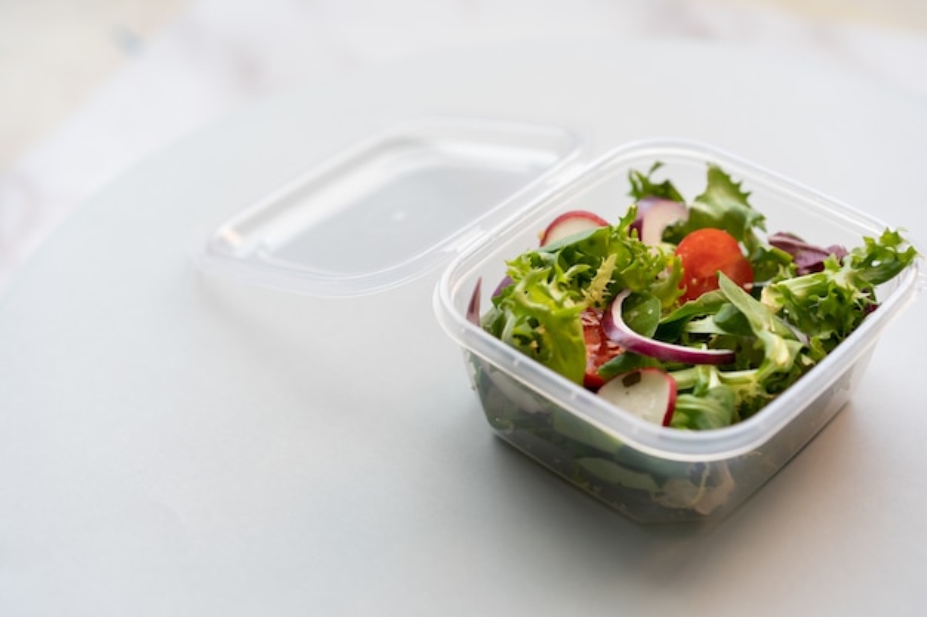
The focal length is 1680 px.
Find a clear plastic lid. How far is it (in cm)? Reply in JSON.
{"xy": [387, 207], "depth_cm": 67.0}
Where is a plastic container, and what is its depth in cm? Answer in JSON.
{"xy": [613, 431], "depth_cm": 48.4}
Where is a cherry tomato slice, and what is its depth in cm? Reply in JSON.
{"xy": [596, 348], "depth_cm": 52.8}
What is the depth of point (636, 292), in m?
0.538
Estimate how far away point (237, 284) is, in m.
0.641
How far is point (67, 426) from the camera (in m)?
0.576
